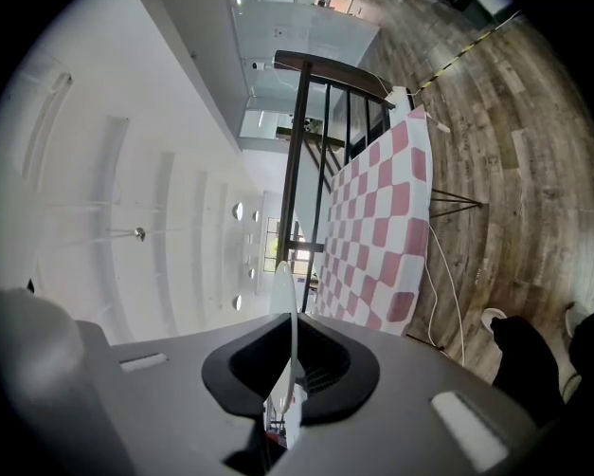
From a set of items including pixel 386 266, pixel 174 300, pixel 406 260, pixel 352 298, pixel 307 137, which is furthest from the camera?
pixel 174 300

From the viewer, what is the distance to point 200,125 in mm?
1637

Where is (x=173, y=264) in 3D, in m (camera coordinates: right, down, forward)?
(-3.042, 0.633, 2.852)

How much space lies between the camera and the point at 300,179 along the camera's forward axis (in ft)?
7.71

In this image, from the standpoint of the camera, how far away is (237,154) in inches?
109.68

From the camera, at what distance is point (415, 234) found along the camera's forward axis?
274 mm

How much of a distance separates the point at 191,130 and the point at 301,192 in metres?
2.16

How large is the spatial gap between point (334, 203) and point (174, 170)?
361.8 centimetres

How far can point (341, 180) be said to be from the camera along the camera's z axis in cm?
69.2

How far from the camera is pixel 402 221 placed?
29.9 cm

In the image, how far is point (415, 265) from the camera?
10.89 inches

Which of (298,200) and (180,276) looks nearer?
(298,200)

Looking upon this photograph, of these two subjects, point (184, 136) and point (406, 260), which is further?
point (184, 136)

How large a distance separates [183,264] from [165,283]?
787mm

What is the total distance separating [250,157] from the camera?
10.983 feet

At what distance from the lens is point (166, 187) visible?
2297 mm

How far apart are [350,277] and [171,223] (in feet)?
12.43

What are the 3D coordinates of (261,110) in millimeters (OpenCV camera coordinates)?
(-943, -3391, 3014)

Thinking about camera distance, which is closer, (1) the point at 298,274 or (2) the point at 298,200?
(2) the point at 298,200

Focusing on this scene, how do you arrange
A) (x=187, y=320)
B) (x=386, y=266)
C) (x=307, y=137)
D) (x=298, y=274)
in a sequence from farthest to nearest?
(x=298, y=274) > (x=187, y=320) > (x=307, y=137) > (x=386, y=266)

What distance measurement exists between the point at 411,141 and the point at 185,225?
14.153 ft

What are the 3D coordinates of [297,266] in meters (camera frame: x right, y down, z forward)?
(0.000, 1.377, 6.709)

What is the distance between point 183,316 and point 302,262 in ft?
16.67
